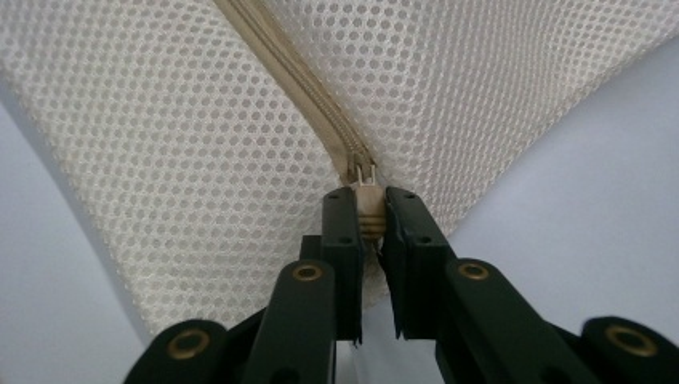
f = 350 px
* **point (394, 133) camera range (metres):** 0.11
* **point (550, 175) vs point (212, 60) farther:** point (550, 175)
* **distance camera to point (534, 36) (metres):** 0.13
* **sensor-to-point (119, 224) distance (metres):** 0.10
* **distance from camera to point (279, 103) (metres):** 0.10
